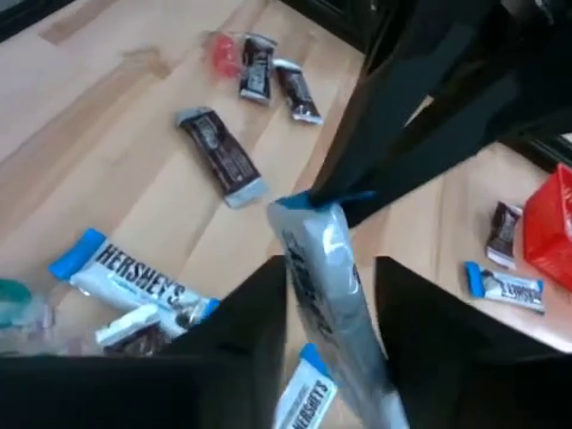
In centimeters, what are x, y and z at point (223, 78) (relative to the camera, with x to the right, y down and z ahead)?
(-5.5, -12.1, 34.6)

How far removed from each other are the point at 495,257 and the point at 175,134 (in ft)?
1.01

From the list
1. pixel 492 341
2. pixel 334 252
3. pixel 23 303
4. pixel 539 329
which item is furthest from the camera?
pixel 539 329

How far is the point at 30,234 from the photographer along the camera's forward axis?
22.0 centimetres

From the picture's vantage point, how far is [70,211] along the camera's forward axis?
235 mm

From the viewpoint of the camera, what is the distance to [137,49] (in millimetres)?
323

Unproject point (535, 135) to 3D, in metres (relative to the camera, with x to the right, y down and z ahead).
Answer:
(0.075, -0.024, 0.111)

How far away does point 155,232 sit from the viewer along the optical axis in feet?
0.81

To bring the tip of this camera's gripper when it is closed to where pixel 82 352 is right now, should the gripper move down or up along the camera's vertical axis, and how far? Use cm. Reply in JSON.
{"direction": "down", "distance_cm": 5.0}

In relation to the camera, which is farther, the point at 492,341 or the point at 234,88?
the point at 234,88

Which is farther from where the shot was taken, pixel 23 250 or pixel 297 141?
pixel 297 141

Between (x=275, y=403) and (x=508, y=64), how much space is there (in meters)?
0.10

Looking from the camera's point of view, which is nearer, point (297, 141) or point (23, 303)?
point (23, 303)

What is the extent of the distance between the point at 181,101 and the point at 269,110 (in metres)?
0.08

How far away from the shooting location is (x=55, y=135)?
25.6 centimetres

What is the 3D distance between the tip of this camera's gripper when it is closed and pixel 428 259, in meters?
0.25

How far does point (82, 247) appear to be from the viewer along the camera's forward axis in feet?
0.73

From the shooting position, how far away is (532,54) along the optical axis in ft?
0.28

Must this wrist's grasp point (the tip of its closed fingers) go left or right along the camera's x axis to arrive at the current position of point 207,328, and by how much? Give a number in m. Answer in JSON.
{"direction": "left", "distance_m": 0.029}

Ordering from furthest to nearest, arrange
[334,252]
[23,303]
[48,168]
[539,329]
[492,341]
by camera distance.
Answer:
1. [539,329]
2. [48,168]
3. [23,303]
4. [334,252]
5. [492,341]

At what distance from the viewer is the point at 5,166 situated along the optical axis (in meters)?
0.23

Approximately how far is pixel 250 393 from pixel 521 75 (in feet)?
0.28

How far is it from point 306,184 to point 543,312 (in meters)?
0.26

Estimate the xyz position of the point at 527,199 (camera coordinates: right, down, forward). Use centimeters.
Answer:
(28.6, -1.8, 44.4)

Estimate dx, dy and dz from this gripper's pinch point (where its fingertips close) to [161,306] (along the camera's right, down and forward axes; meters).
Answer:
(-0.084, 0.033, 0.109)

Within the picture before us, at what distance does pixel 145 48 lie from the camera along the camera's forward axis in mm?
327

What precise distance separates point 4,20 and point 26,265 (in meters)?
0.19
